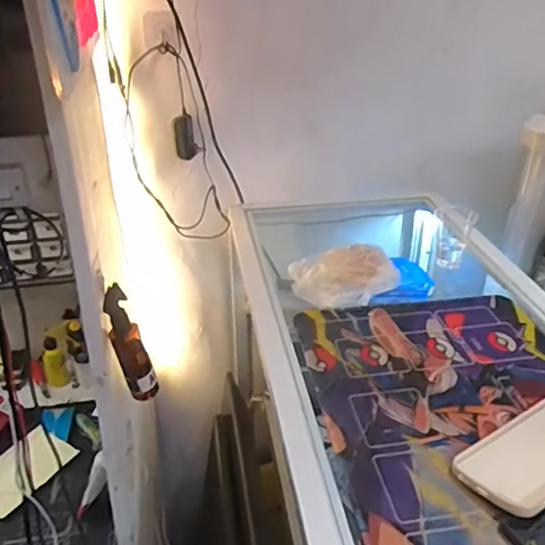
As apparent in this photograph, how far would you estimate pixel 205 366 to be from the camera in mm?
1224

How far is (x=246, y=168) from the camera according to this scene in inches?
41.03

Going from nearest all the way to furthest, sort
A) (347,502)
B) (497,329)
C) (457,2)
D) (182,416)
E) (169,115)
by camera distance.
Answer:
(347,502) < (497,329) < (169,115) < (457,2) < (182,416)

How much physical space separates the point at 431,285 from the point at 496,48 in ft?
1.594

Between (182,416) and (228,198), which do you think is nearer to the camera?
(228,198)

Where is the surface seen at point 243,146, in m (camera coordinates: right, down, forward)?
(-0.051, -0.226, 1.028)

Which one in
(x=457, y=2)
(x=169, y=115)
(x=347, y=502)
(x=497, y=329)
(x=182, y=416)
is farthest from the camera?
(x=182, y=416)

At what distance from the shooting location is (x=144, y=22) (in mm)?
917

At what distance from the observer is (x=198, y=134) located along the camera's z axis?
38.91 inches

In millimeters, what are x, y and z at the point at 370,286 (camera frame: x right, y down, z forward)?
(132, 19, 781)

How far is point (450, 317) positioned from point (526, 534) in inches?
12.41

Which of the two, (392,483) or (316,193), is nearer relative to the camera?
(392,483)

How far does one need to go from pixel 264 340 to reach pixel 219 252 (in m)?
0.415

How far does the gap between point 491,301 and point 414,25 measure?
586 millimetres

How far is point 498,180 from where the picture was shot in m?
1.206

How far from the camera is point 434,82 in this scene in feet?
3.696

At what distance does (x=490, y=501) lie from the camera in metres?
0.482

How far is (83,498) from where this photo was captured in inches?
31.56

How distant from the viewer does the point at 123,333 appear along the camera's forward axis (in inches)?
27.65

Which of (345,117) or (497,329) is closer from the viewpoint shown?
(497,329)

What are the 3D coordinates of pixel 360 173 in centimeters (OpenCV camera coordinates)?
(17.6, -19.8, 114.7)

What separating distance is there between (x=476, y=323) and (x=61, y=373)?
744mm

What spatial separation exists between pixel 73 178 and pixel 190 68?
42.8cm
